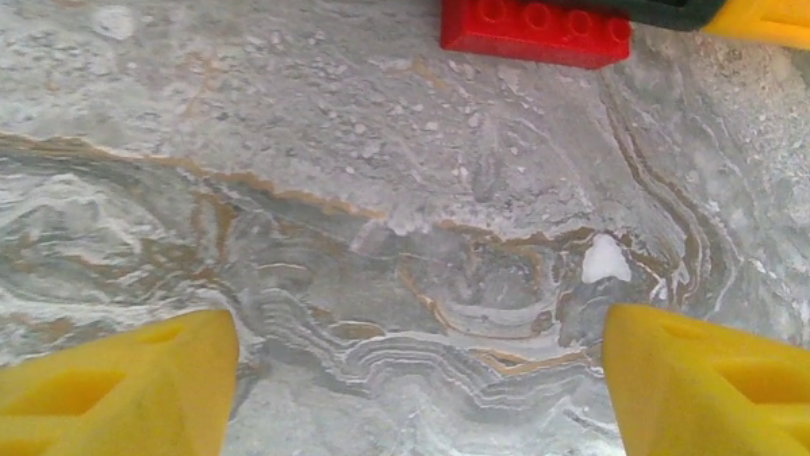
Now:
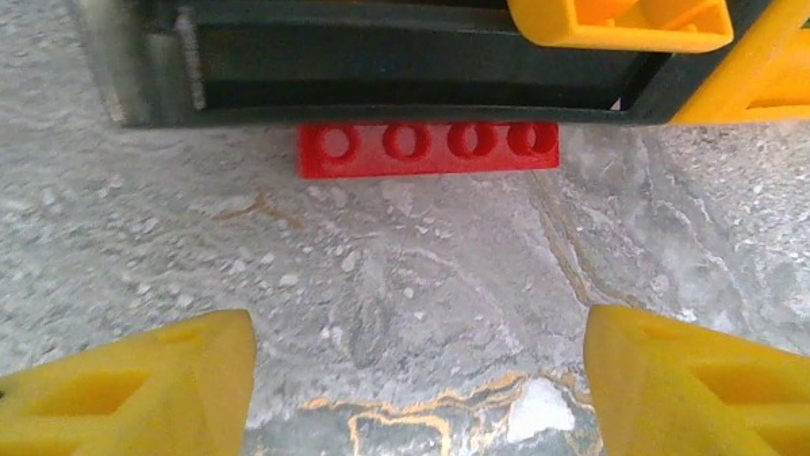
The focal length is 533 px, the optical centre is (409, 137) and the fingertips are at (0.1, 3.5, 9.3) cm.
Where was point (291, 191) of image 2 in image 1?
[436, 61]
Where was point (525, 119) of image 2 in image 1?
[613, 8]
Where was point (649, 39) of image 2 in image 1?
out of view
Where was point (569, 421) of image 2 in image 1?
[627, 274]
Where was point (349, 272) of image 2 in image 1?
[473, 128]
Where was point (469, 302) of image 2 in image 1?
[556, 166]
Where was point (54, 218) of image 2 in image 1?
[278, 54]
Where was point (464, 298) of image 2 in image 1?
[552, 162]
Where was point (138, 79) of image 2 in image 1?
out of view
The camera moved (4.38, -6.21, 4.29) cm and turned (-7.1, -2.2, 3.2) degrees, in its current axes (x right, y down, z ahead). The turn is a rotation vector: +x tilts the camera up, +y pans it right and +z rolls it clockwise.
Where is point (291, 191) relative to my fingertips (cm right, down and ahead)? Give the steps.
Same point in image 1: (436, 61)
Lens distortion: small
With the camera's turn undone = (436, 61) rotated by (7.1, 2.2, -3.2) degrees = (451, -10)
Shift in y = -10 - 191 = -201 px
Pixels from centre = -10 - 137 = -147 px
Depth = (focal length * move down - pixels from centre * move ahead) / shift = (533 * (-6.21) - (-147) * 4.29) / (-201) = (-3309.93 - (-630.63)) / (-201) = -2679.3 / (-201) = 13.3 cm
Right of the camera = (x - centre x) * depth / focal length = (291 - 409) * 13.3 / 533 = -2.9 cm
Down from the camera = (y - centre y) * depth / focal length = (191 - 137) * 13.3 / 533 = 1.3 cm
Offset = (right, down, depth) - fingertips = (-2.9, 1.3, 13.3) - (0.1, 3.5, 9.3) = (-3.0, -2.2, 4.0) cm
Between the fingers? no
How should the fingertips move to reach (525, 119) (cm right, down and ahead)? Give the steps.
Same point in image 1: (613, 8)
Lens distortion: small
With the camera's turn undone = (613, 8) rotated by (7.1, 2.2, -3.2) degrees = (636, -80)
Shift in y = -80 - 119 = -199 px
Pixels from centre = -80 - 137 = -217 px
Depth = (focal length * move down - pixels from centre * move ahead) / shift = (533 * (-6.21) - (-217) * 4.29) / (-199) = (-3309.93 - (-930.93)) / (-199) = -2379 / (-199) = 12.0 cm
Right of the camera = (x - centre x) * depth / focal length = (525 - 409) * 12.0 / 533 = 2.6 cm
Down from the camera = (y - centre y) * depth / focal length = (119 - 137) * 12.0 / 533 = -0.4 cm
Offset = (right, down, depth) - fingertips = (2.6, -0.4, 12.0) - (0.1, 3.5, 9.3) = (2.5, -3.9, 2.7) cm
Between the fingers? no
